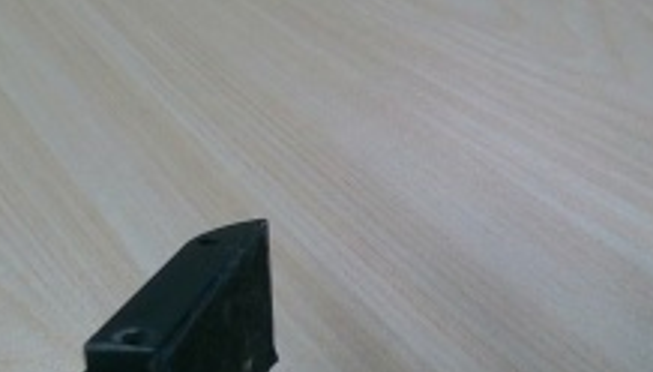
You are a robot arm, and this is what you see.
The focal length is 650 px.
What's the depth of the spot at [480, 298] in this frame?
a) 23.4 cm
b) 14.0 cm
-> b) 14.0 cm
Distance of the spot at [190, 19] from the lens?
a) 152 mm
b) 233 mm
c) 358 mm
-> b) 233 mm
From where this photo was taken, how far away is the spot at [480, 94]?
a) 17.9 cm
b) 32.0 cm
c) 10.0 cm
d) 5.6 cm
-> a) 17.9 cm
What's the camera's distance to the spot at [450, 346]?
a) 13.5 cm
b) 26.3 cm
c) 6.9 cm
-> a) 13.5 cm
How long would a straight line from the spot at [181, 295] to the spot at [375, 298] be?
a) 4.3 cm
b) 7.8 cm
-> b) 7.8 cm
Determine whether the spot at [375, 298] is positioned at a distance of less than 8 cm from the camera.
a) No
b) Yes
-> a) No
